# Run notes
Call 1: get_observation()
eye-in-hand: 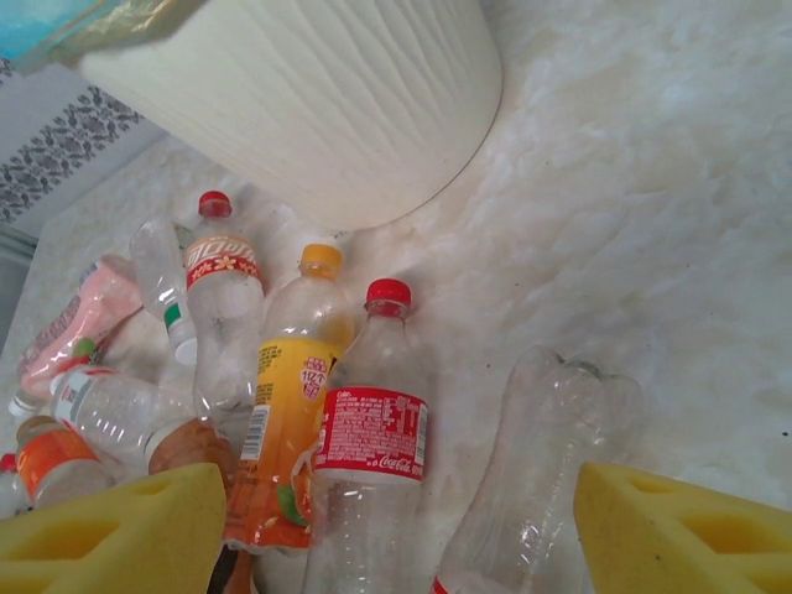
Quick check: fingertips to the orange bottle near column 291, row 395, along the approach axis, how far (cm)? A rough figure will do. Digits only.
18

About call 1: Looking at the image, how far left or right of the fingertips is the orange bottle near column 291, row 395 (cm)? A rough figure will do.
left by 6

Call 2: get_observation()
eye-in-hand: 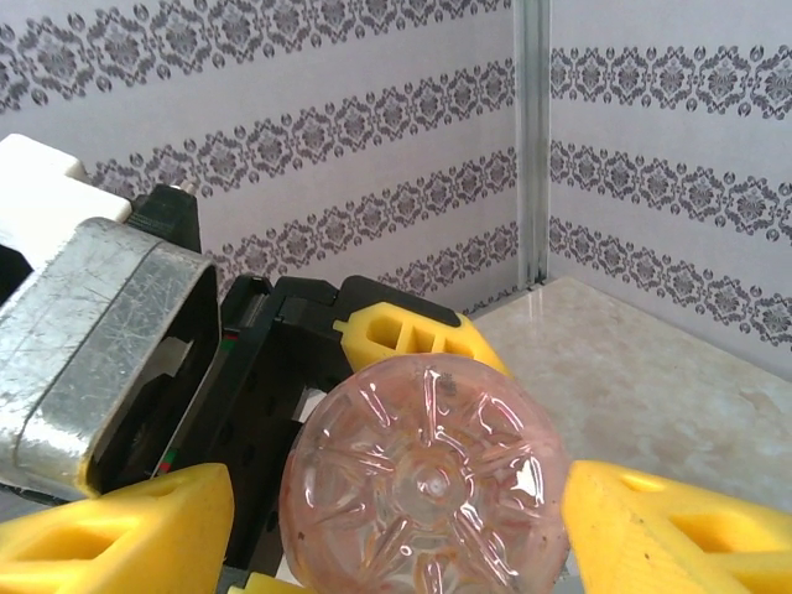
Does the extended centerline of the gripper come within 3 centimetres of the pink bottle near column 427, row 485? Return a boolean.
true

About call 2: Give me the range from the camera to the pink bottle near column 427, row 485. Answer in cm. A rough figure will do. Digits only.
11

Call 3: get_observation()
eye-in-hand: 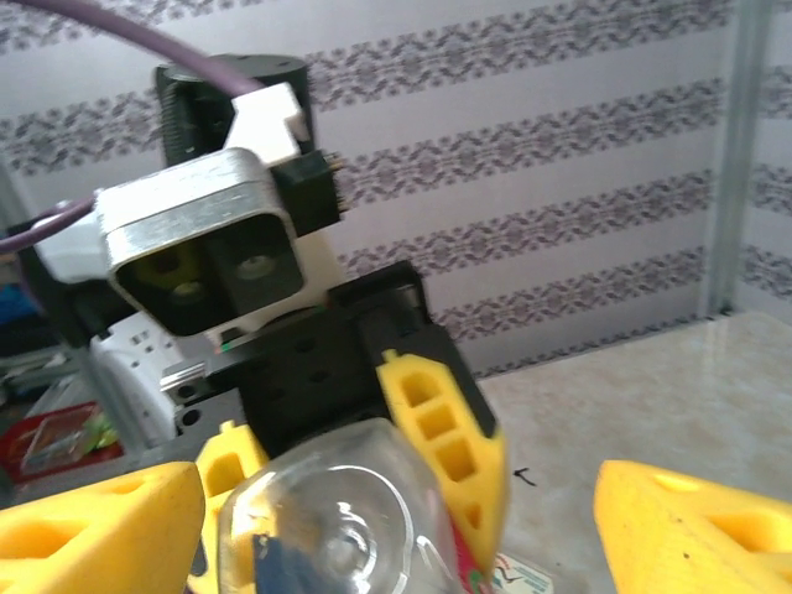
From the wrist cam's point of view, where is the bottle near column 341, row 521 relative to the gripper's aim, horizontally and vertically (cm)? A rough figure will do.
left by 1 / down by 1

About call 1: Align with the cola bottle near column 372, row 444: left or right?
left

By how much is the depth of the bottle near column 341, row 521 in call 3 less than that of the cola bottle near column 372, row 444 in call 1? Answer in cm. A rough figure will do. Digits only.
16

